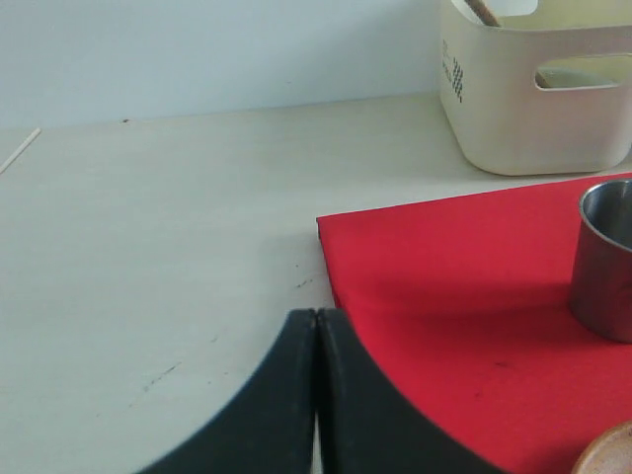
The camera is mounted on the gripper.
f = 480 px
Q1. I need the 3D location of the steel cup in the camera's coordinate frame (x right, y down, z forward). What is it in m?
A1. (0.162, 0.025, 0.273)

